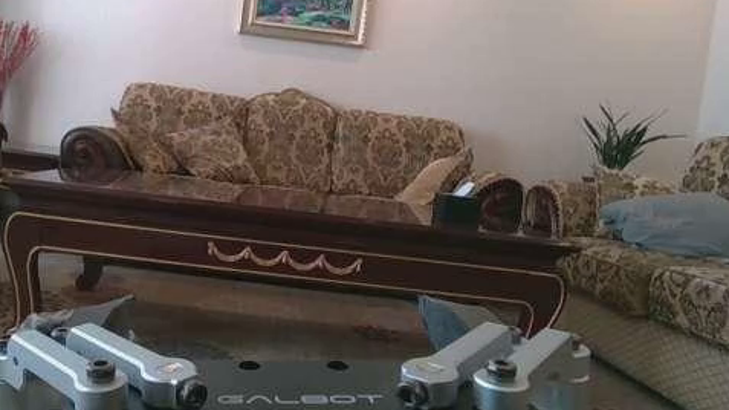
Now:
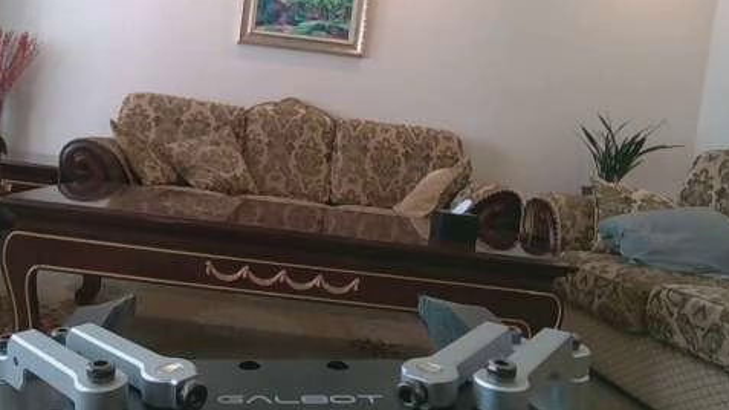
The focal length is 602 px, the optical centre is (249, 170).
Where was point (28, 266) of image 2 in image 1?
[30, 246]
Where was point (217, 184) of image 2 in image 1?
[218, 173]
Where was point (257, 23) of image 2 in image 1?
[258, 14]
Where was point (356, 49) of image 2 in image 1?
[357, 40]
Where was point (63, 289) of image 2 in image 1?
[63, 277]
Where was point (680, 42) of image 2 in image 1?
[682, 32]
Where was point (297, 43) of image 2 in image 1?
[298, 34]
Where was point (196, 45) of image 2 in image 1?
[197, 35]
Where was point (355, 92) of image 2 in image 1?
[356, 83]
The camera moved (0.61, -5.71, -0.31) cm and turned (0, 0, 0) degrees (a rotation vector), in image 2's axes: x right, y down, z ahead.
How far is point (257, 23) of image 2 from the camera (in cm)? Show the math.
In image 1: (258, 14)
Lens distortion: small
With the camera's turn undone = (258, 14) rotated by (0, 0, 0) degrees = (258, 14)
Shift in y = 14 − 23 = -9 px, too small to triangulate
Estimated depth ≈ 378.5 cm
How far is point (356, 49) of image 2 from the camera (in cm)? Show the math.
In image 1: (357, 40)
Lens distortion: small
With the camera's turn undone = (357, 40) rotated by (0, 0, 0) degrees = (357, 40)
Shift in y = 40 − 49 = -9 px, too small to triangulate
Estimated depth ≈ 377.4 cm
